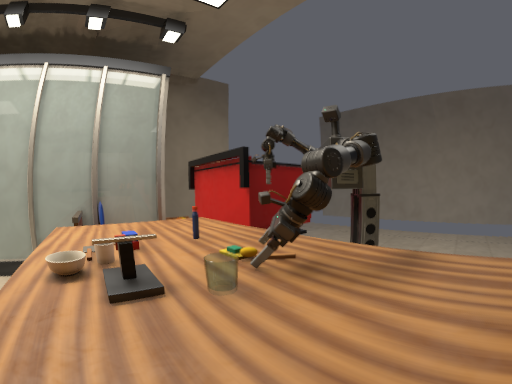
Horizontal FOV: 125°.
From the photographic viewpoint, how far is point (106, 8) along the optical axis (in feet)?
5.580

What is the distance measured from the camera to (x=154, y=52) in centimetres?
321.1

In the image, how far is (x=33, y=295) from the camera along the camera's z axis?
0.277 meters

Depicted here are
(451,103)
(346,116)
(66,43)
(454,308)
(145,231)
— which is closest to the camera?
(454,308)

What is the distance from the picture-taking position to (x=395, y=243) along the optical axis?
130.86 inches

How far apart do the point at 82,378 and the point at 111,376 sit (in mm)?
35

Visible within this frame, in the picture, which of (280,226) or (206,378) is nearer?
(206,378)

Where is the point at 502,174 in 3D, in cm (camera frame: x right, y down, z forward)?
(576.9, -41.0, 329.6)

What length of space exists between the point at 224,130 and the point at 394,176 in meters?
4.640

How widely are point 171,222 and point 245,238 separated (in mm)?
657

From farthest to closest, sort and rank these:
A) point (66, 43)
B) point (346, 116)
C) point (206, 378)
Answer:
point (346, 116) > point (66, 43) > point (206, 378)

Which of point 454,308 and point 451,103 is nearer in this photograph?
point 454,308

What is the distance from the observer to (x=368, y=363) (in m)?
0.191

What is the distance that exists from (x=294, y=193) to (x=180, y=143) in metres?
4.154

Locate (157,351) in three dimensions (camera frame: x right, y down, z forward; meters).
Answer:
(-0.121, 0.195, 0.224)

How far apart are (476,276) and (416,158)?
6.207 metres

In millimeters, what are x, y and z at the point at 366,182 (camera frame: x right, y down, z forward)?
(615, -53, 1207)

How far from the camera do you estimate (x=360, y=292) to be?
378 millimetres

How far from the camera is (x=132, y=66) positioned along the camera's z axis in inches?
98.66

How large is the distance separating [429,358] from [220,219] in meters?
1.881

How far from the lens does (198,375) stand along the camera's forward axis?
0.191 m

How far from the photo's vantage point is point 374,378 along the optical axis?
165 millimetres

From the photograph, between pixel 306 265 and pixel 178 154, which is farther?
pixel 178 154
